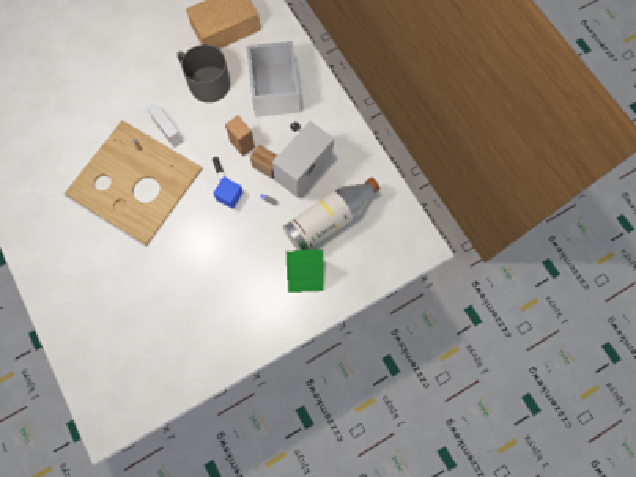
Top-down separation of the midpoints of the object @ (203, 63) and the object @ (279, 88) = 0.14 m
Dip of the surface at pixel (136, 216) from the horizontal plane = 0°
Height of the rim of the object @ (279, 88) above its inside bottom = 0.07 m
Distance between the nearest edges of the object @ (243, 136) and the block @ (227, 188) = 0.06 m
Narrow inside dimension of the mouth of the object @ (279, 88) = 0.08 m
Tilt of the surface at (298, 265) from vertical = 41°
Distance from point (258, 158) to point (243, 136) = 0.05 m
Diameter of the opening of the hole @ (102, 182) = 0.03 m
